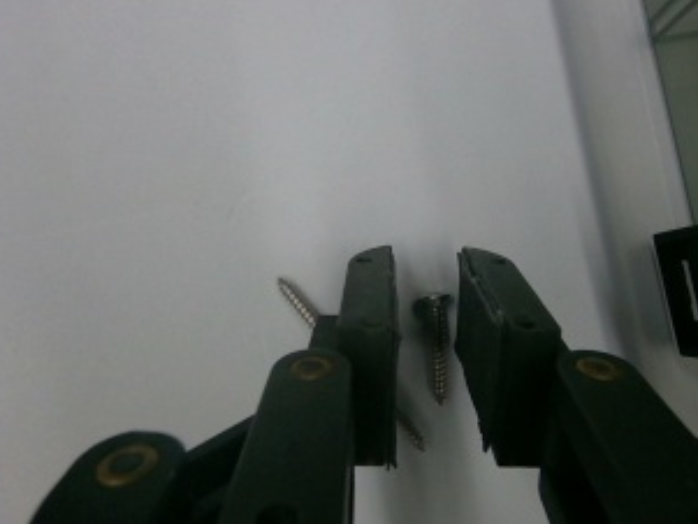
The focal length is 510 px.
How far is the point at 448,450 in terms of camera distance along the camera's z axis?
0.110 m

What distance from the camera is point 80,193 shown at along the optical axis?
4.71 inches

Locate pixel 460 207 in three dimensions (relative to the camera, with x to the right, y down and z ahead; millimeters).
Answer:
(25, -12, 113)

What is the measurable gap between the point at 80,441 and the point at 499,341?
97 millimetres

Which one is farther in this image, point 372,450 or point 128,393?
point 128,393

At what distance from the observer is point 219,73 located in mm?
119

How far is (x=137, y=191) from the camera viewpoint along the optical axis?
0.389 ft

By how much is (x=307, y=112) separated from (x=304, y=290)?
0.135 ft

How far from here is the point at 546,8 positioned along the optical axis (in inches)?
4.51

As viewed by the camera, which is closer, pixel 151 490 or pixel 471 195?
pixel 151 490

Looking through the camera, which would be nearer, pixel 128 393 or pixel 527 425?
pixel 527 425

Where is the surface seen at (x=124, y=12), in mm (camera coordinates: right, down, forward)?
(-53, -59, 122)

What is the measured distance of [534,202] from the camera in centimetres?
11.2

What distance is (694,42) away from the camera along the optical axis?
0.110m

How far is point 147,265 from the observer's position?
0.384 ft

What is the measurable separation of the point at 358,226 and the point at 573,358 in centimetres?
5.9
